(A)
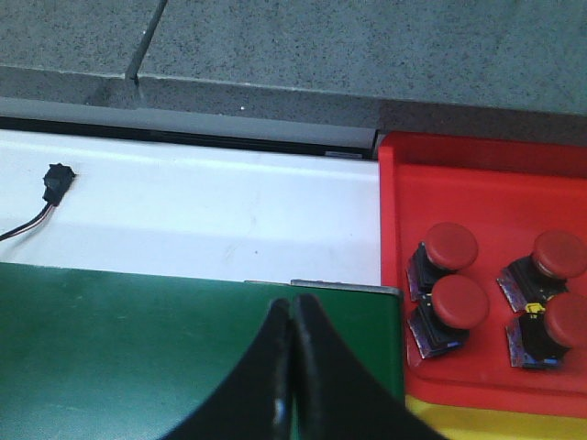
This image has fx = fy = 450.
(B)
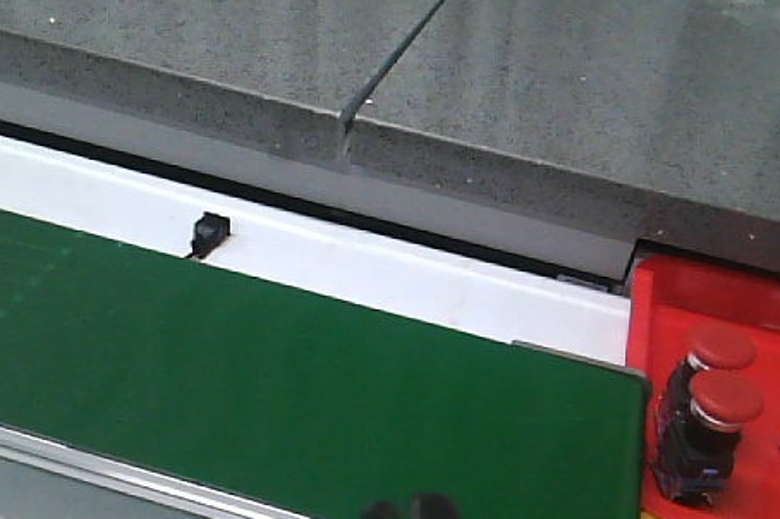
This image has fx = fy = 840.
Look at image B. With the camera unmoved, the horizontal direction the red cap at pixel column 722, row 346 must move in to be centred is left.
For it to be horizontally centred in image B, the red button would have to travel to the left.
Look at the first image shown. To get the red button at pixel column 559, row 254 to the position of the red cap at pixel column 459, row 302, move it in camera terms 79 millimetres left, 29 millimetres down and 23 millimetres back.
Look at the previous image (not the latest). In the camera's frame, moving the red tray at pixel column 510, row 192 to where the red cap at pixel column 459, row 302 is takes 102 millimetres left, 78 millimetres down and 143 millimetres back.
